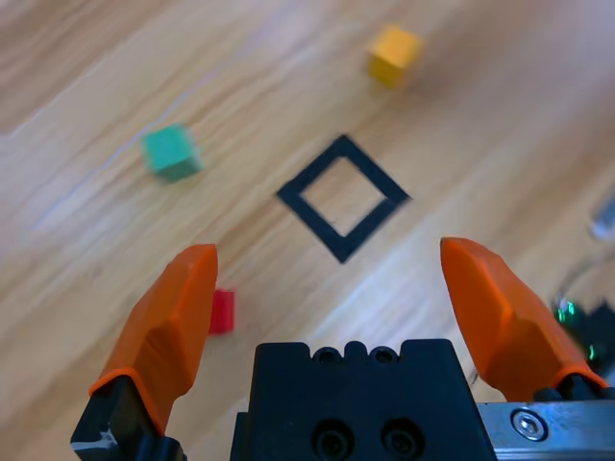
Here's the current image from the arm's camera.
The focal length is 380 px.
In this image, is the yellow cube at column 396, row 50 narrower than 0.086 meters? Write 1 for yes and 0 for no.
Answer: 1
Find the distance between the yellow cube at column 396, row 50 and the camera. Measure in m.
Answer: Maybe 0.386 meters.
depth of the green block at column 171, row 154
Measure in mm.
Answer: It's roughly 367 millimeters from the lens.
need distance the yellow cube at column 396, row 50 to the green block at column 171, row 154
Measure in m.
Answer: Around 0.250 meters, point to point.
